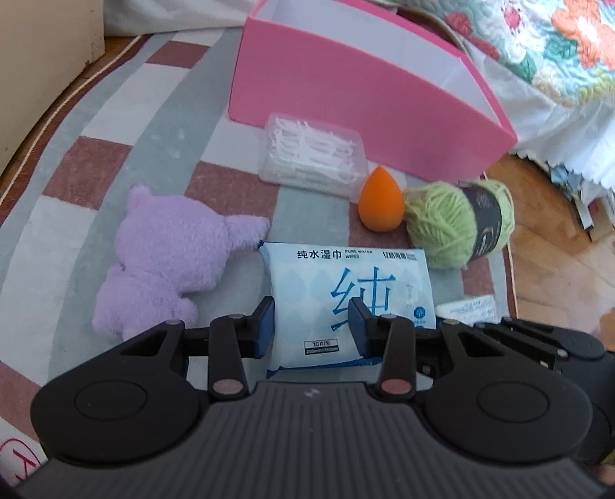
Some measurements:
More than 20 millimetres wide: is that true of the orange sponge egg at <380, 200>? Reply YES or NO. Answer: YES
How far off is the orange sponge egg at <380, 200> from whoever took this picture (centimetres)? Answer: That's 22.0 centimetres.
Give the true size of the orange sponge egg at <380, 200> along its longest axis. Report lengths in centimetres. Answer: That's around 5.5 centimetres.
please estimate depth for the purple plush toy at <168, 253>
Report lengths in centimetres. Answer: 14.4 centimetres or so.
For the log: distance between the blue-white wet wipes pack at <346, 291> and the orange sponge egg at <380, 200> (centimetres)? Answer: Around 9.0 centimetres.
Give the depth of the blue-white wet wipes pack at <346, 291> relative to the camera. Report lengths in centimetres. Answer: About 16.3 centimetres.
